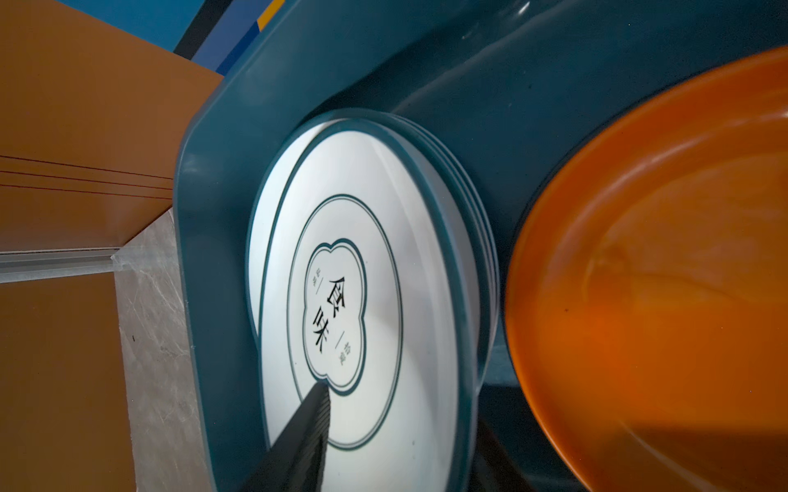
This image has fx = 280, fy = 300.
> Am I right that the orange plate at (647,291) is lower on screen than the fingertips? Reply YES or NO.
NO.
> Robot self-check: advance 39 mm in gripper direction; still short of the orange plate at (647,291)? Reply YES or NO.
NO.
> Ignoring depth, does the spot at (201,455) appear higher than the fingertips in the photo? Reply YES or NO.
NO.
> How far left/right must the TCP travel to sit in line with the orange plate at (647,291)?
Right 98 mm.
